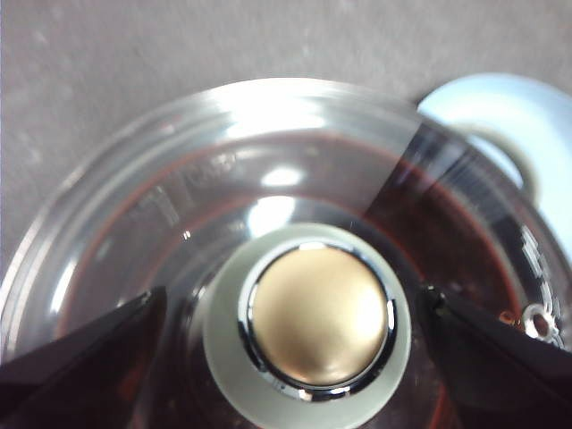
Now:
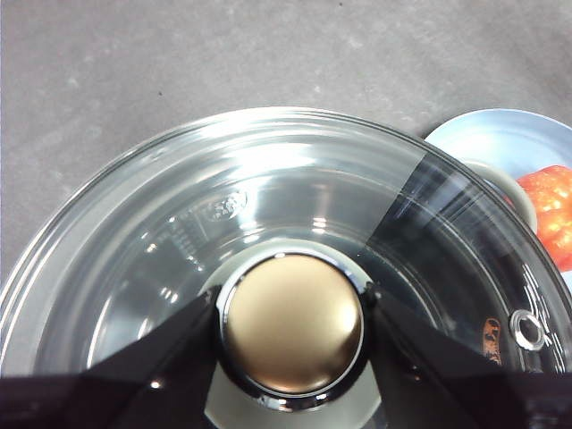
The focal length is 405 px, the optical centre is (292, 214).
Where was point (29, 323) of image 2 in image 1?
out of view
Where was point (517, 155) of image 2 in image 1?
[511, 123]
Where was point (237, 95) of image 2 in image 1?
[220, 55]
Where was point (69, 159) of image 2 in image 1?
[36, 120]
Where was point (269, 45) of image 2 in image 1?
[254, 2]
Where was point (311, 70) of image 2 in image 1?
[299, 30]
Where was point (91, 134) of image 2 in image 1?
[61, 93]
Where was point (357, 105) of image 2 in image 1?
[348, 69]
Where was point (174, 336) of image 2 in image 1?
on the gripper
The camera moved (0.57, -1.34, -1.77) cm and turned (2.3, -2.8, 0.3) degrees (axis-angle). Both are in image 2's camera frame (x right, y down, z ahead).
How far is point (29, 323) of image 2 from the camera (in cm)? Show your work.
Same point in image 1: out of view, so can't triangulate
Estimated depth ≈ 14.5 cm
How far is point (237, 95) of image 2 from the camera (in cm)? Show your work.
Same point in image 1: (220, 55)
Lens distortion: small
With the camera's turn undone = (220, 55) rotated by (-2.3, 2.8, -0.3) degrees = (240, 75)
Parallax in y = 75 - 95 = -20 px
Pixels from centre = 75 - 214 = -139 px
Depth = (focal length × move down - pixels from centre × move ahead) / parallax = (405 × (-1.34) - (-139) × (-1.77)) / (-20) = (-542.7 - 246.03) / (-20) = -788.73 / (-20) = 39.4 cm
